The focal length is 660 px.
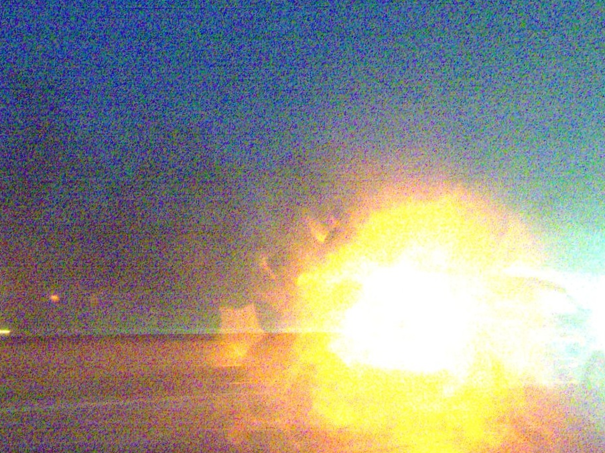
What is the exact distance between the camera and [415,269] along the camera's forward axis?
9.65 m

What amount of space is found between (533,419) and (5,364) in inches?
283

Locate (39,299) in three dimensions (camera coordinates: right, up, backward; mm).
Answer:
(-19676, -5141, -47043)

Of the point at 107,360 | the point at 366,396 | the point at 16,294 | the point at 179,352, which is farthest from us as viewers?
the point at 16,294

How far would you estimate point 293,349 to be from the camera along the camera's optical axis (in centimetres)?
929

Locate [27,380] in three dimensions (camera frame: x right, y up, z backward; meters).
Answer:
(-3.96, -2.12, -8.91)

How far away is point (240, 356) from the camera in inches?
456

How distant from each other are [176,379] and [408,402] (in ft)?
12.2

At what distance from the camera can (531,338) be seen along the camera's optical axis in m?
11.1

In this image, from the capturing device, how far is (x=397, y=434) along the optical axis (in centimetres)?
738

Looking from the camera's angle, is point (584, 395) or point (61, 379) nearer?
point (61, 379)

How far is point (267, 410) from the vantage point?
8478mm

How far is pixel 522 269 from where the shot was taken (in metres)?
40.1

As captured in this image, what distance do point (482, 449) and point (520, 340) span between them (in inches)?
173

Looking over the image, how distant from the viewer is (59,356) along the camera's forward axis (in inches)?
370

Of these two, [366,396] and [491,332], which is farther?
[491,332]

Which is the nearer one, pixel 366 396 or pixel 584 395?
pixel 366 396

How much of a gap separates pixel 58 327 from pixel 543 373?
865cm

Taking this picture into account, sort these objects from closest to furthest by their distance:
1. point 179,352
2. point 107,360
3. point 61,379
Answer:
point 61,379
point 107,360
point 179,352

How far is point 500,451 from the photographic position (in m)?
6.90

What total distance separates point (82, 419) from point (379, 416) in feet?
12.2

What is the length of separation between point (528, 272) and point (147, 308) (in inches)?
884

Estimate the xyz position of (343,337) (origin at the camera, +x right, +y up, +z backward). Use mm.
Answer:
(517, -1406, -8784)
